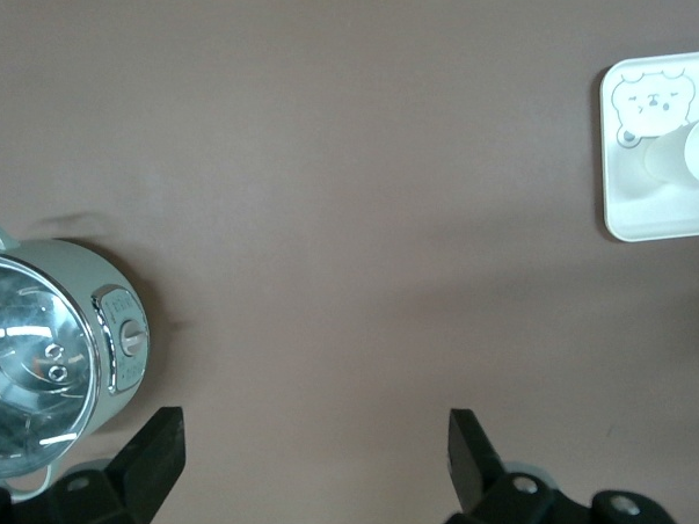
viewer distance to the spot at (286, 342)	58.9 centimetres.
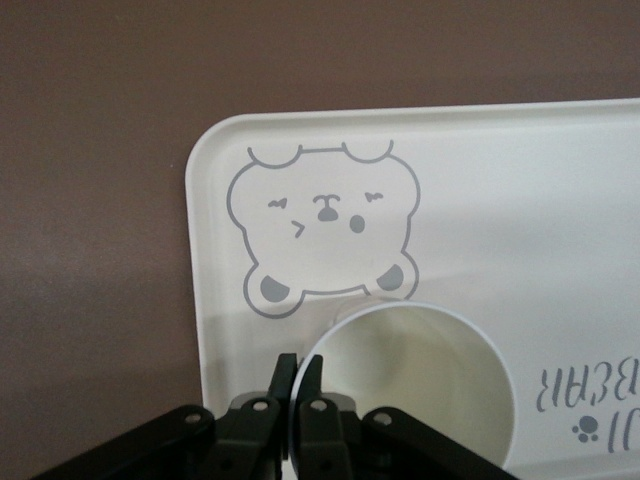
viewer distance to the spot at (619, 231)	22.6 centimetres.
